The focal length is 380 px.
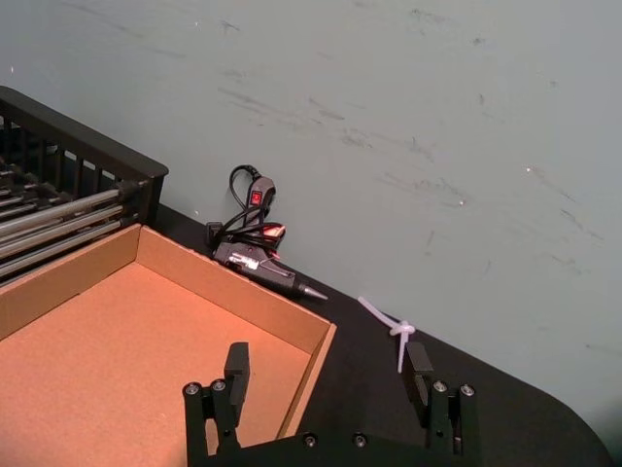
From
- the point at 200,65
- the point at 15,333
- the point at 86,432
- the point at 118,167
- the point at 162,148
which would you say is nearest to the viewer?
the point at 86,432

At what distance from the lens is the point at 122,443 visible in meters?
0.220

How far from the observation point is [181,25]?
38.8 cm

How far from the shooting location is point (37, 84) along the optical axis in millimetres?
472

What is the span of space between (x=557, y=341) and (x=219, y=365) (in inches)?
13.17

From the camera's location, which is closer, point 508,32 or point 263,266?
point 508,32

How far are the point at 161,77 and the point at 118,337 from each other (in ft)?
0.929

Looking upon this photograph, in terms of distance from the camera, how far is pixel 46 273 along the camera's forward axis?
10.19 inches

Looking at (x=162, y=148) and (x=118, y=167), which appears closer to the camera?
(x=118, y=167)

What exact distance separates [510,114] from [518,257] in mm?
135

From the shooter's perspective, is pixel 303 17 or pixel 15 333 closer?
pixel 15 333

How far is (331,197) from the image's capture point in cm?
40.1

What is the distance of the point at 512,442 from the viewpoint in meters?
0.334

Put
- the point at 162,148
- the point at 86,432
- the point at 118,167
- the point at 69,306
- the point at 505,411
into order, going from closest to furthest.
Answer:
the point at 86,432, the point at 69,306, the point at 118,167, the point at 505,411, the point at 162,148

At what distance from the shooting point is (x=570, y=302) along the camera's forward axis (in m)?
0.368

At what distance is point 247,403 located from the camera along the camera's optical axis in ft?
0.892

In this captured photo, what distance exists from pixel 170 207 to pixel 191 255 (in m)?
0.160

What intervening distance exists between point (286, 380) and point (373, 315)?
0.492ft

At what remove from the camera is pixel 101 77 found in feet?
1.440

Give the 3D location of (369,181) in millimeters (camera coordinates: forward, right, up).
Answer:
(383, 56, 58)

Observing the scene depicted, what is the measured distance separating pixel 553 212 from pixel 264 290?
269 millimetres

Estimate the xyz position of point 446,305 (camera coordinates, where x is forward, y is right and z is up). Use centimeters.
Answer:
(40.7, 14.1, -7.0)

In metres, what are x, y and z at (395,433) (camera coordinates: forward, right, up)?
(0.298, 0.064, -0.152)
